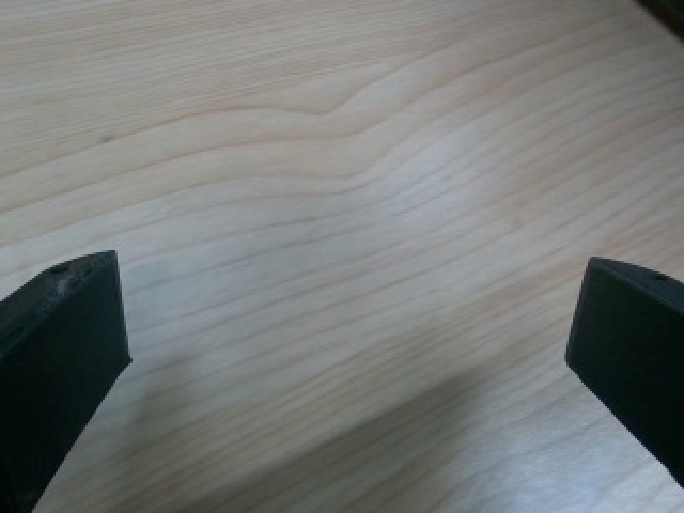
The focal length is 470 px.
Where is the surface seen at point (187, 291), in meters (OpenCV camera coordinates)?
(-0.040, 0.009, 0.116)

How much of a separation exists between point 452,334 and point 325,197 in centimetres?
5.1

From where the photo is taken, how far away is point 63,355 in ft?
0.217

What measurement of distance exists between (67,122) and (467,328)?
0.129 metres

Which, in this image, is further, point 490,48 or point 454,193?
point 490,48

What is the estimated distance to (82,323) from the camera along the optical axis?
0.233 feet

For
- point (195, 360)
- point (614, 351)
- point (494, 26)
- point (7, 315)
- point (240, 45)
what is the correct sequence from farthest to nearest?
1. point (494, 26)
2. point (240, 45)
3. point (195, 360)
4. point (614, 351)
5. point (7, 315)

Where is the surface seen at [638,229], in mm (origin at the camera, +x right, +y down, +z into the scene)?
(89, -8, 147)

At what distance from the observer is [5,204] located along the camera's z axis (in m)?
0.118

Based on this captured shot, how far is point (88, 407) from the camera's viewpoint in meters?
0.073

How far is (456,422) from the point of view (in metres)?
0.114

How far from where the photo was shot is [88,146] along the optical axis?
13.0 centimetres

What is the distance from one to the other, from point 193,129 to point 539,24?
0.138m

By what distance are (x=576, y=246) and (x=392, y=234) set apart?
54 mm

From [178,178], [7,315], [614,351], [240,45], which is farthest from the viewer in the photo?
[240,45]

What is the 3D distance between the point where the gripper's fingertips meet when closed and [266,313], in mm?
21

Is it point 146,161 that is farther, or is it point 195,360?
point 146,161

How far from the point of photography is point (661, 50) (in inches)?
7.32

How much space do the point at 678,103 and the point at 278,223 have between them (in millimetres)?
151

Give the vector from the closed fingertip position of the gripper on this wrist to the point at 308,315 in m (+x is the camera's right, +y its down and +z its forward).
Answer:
(-0.009, 0.008, 0.005)

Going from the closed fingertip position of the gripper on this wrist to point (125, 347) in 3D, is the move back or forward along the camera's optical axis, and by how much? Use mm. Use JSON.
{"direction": "back", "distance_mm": 31}

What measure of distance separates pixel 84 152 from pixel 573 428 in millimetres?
150

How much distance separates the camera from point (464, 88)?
162 millimetres

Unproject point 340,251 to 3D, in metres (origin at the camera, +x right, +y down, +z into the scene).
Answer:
(-0.001, -0.001, 0.128)

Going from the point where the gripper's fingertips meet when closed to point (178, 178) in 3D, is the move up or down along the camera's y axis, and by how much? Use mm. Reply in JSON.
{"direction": "up", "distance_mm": 30}

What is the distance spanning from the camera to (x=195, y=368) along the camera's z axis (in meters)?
0.109

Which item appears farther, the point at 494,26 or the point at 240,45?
the point at 494,26
